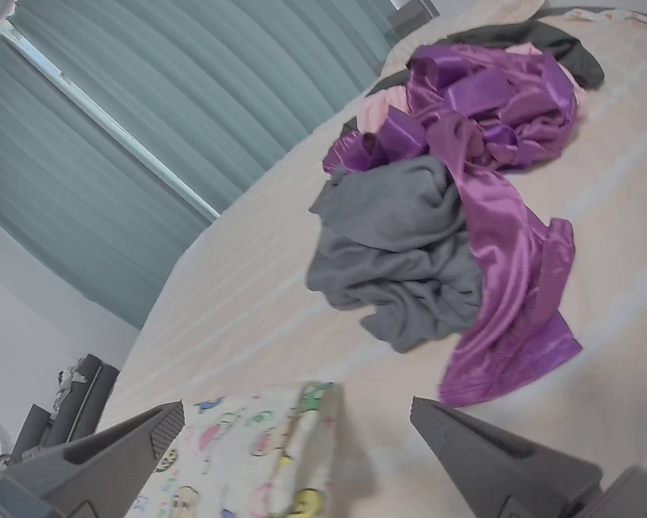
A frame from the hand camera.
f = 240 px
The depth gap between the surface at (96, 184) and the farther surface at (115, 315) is 0.6 meters.
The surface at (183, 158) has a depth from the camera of 1.4 meters.
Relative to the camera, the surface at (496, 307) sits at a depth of 0.1 meters.
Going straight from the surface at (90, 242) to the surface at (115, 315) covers 0.8 meters.
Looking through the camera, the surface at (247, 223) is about 0.7 meters away.
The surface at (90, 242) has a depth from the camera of 1.4 meters.
